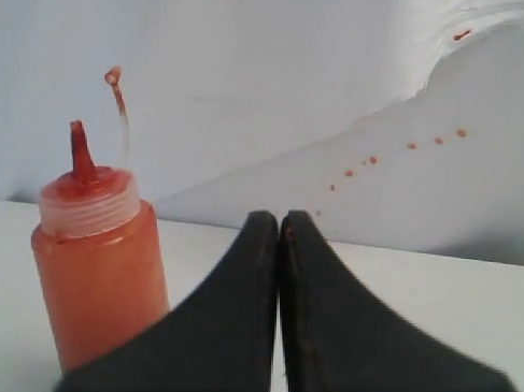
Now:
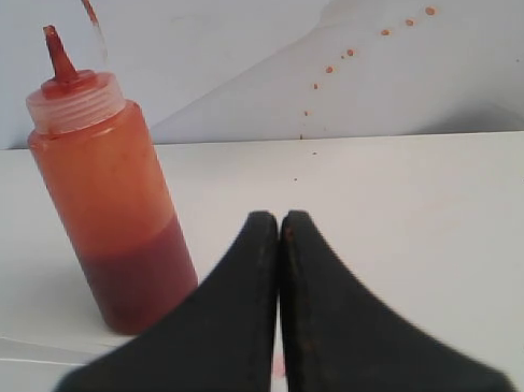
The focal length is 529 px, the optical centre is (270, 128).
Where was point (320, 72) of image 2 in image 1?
[339, 174]
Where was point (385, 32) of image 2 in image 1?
[412, 146]
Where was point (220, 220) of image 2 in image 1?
hidden
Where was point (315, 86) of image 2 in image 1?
[332, 187]
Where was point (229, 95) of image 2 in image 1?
[243, 181]
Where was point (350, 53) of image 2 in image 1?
[372, 160]
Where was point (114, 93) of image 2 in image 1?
[130, 198]
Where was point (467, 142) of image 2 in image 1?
[486, 272]
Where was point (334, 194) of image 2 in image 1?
hidden
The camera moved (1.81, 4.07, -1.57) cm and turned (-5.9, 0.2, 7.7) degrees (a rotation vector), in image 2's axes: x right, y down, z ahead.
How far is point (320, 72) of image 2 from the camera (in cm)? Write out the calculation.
In image 1: (339, 174)
Lens distortion: small
Without the rotation = (339, 174) rotated by (5.9, -0.2, -7.7) degrees = (339, 110)
Parallax in y = 110 - 72 = 38 px
Pixels from centre = 110 - 128 = -18 px
Depth = (focal length * move down - pixels from centre * move ahead) / parallax = (529 * 4.07 - (-18) * (-1.57)) / 38 = (2153.03 - 28.26) / 38 = 2124.77 / 38 = 55.9 cm
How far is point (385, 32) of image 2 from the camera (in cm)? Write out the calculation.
In image 1: (412, 146)
Lens distortion: small
Without the rotation = (412, 146) rotated by (5.9, -0.2, -7.7) degrees = (408, 72)
Parallax in y = 72 - 32 = 40 px
Pixels from centre = 72 - 128 = -56 px
Depth = (focal length * move down - pixels from centre * move ahead) / parallax = (529 * 4.07 - (-56) * (-1.57)) / 40 = (2153.03 - 87.92) / 40 = 2065.11 / 40 = 51.6 cm
